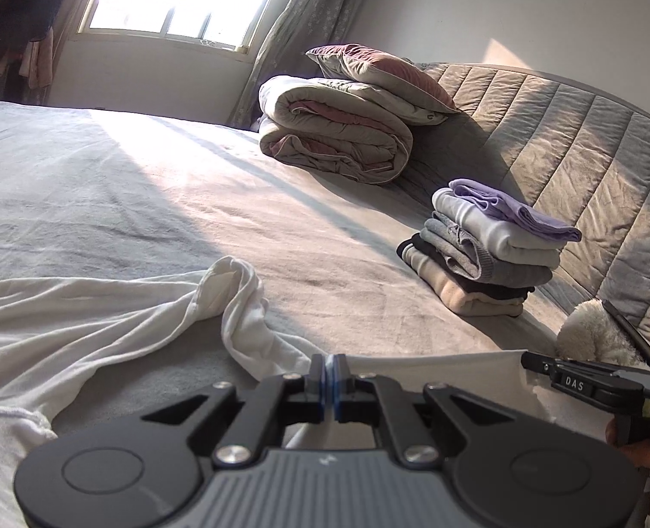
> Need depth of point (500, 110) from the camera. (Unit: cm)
Depth: 90.4cm.
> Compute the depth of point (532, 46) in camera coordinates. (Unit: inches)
34.0in from the camera.
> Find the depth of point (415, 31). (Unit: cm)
It's 147.3cm away.
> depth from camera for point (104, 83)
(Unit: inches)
Approximately 64.9in.
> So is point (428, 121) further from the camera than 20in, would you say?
yes
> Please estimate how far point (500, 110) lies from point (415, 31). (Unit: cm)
Best guess: 101.4cm.
